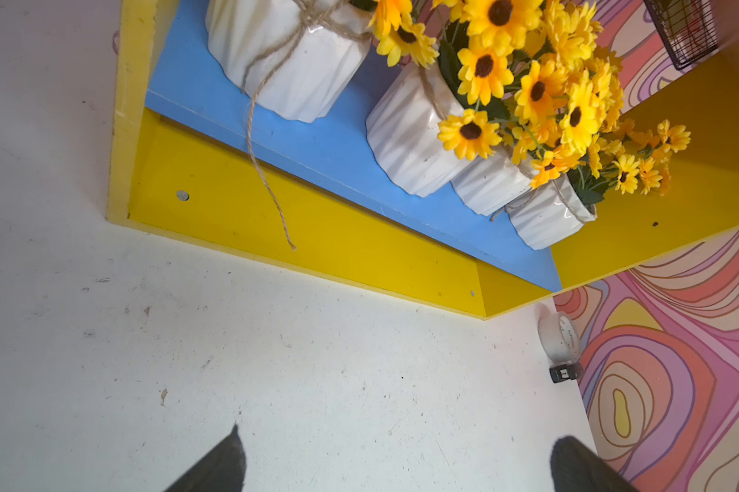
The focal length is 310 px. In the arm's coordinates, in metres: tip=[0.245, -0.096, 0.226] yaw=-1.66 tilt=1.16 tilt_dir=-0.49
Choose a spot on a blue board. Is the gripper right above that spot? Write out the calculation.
Blue board: pixel (324, 152)
Where the gripper would land: (205, 467)
Offset right in the picture ≈ -0.008 m, after correcting for the viewing angle (in raw pixels, the point is right of the landing spot)
Offset up in the picture ≈ 0.185 m
Picture right, in the arm's axes = (cos(yaw), sin(yaw)) = (cos(-1.66), sin(-1.66)) = (-0.089, -0.996)
Picture up, in the arm's axes = (-sin(yaw), cos(yaw)) = (0.996, -0.089)
Move = offset right × picture right + offset up × picture up = -0.008 × (-0.089, -0.996) + 0.185 × (0.996, -0.089) = (0.185, -0.008) m
Goal = tip + move = (0.245, -0.096) + (0.185, -0.008) = (0.430, -0.104) m
Distance to move = √(0.185² + (-0.008)²) = 0.185 m
Lined up (within 0.02 m)? 0.185 ≥ 0.02, so no
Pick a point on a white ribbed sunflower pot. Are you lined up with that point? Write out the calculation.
White ribbed sunflower pot: pixel (246, 24)
Where the gripper would land: (205, 467)
Offset right in the picture ≈ -0.078 m, after correcting for the viewing angle (in raw pixels, the point is right of the landing spot)
Offset up in the picture ≈ 0.192 m
Picture right, in the arm's axes = (cos(yaw), sin(yaw)) = (cos(-1.66), sin(-1.66)) = (-0.089, -0.996)
Picture up, in the arm's axes = (-sin(yaw), cos(yaw)) = (0.996, -0.089)
Move = offset right × picture right + offset up × picture up = -0.078 × (-0.089, -0.996) + 0.192 × (0.996, -0.089) = (0.198, 0.061) m
Goal = tip + move = (0.245, -0.096) + (0.198, 0.061) = (0.443, -0.035) m
Distance to move = √(0.198² + 0.061²) = 0.207 m
Lined up (within 0.02 m)? 0.207 ≥ 0.02, so no
